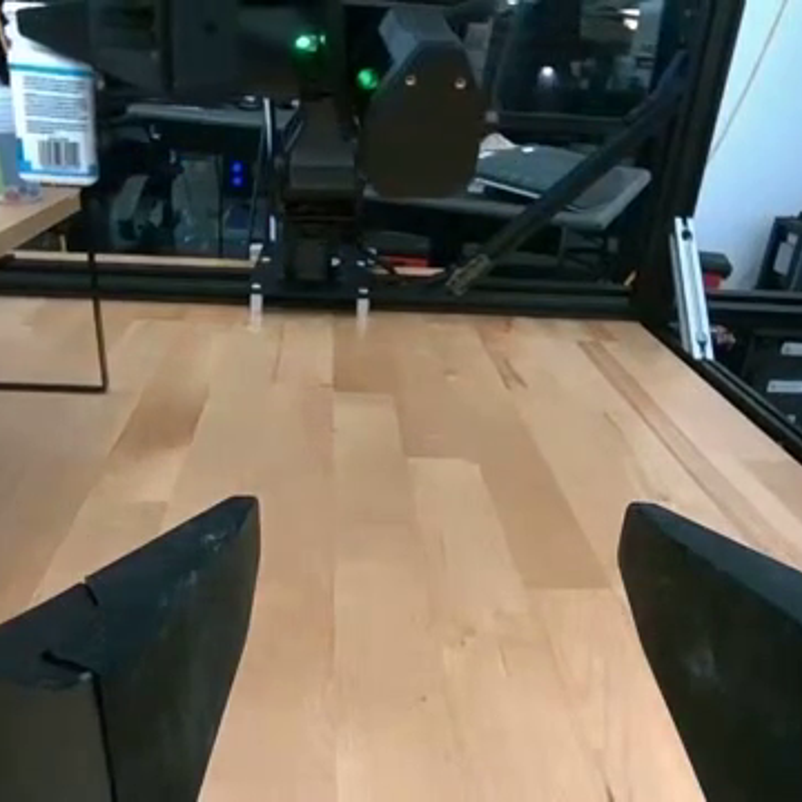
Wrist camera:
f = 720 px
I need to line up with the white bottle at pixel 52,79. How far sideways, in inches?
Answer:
Close to 6.8 inches to the left.
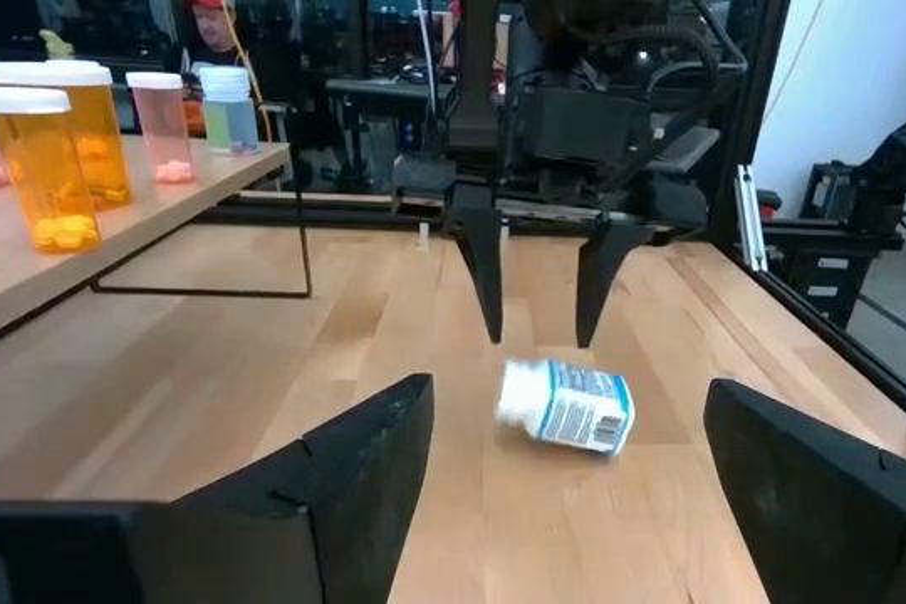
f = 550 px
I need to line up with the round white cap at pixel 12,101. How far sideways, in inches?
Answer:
Close to 8.2 inches to the left.
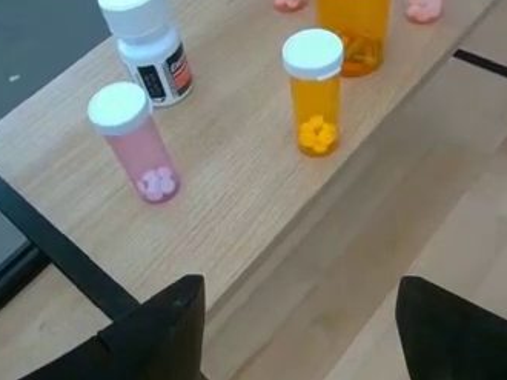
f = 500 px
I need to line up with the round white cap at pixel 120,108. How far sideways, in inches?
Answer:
Close to 2.7 inches to the left.
